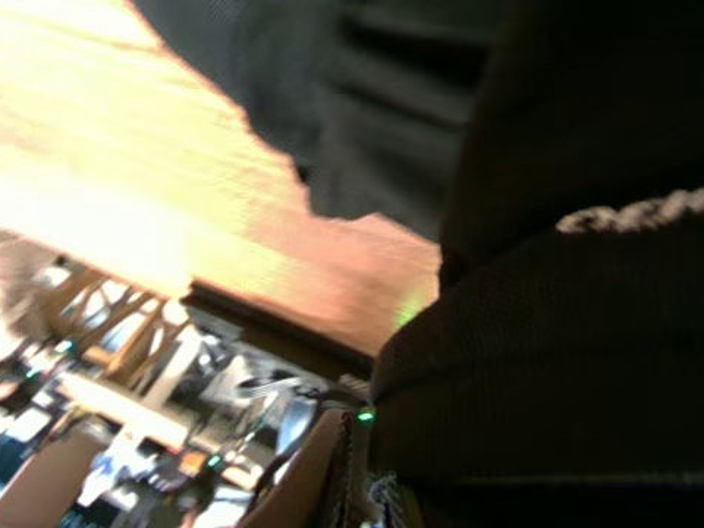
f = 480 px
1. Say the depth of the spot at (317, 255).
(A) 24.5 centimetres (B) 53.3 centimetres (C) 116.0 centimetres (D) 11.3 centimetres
A
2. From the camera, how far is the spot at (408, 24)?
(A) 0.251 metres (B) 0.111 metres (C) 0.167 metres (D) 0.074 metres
B
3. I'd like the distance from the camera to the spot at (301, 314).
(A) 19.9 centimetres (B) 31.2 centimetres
B
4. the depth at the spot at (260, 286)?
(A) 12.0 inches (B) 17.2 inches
A
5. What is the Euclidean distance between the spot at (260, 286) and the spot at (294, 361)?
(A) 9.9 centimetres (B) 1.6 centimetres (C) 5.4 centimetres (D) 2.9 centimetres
C
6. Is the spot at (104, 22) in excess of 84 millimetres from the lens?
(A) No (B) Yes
B
